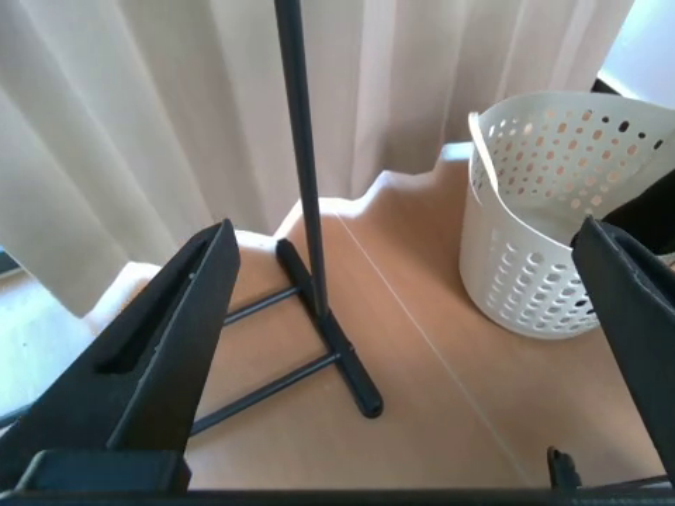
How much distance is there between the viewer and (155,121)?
752 millimetres

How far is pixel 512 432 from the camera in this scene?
76.3 cm

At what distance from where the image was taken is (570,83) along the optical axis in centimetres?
117.6

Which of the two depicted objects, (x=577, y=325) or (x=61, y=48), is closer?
(x=61, y=48)

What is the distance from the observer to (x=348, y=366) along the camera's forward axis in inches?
31.94

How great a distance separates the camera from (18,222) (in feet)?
2.30

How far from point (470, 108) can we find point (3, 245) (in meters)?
0.92

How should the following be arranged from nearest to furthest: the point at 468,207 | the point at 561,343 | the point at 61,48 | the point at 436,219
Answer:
the point at 61,48, the point at 468,207, the point at 561,343, the point at 436,219

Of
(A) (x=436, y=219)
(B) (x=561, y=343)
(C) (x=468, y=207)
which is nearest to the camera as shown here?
(C) (x=468, y=207)

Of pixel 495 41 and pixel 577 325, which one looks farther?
pixel 495 41

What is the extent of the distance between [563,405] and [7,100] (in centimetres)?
96.4

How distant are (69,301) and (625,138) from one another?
104.3 cm

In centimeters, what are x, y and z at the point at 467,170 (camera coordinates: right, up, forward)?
(32.8, 20.7, 113.2)

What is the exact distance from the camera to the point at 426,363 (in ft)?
2.77

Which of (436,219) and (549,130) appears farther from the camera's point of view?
(436,219)

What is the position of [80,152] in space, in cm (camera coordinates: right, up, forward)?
(-36.8, 14.5, 69.3)

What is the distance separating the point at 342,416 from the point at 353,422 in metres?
0.02

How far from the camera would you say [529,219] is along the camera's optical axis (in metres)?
1.00

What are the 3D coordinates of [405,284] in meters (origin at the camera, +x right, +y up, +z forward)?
(0.143, -0.065, 0.946)

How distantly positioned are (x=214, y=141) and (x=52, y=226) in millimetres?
282

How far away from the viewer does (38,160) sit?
2.275 feet

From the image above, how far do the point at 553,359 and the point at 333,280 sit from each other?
454mm

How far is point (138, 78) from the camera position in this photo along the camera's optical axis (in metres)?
0.69
